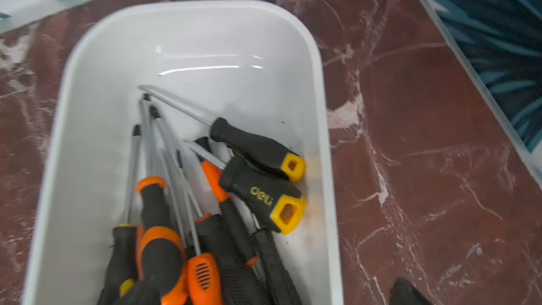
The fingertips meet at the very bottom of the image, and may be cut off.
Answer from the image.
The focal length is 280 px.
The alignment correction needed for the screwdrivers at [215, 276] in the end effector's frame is 0.035 meters left and 0.064 meters down.
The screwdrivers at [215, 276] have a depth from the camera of 0.175 meters.
